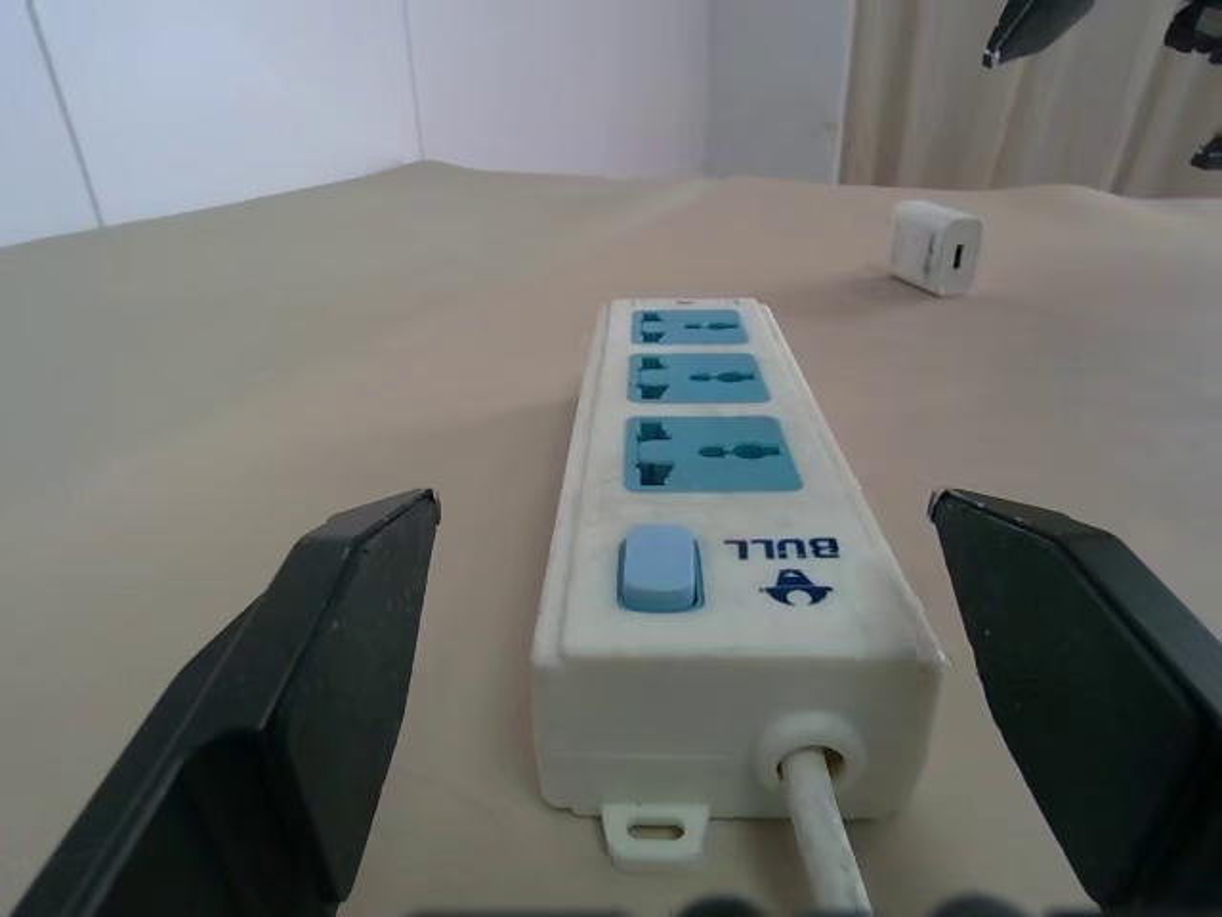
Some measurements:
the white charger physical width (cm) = 4.3
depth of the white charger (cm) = 33.7
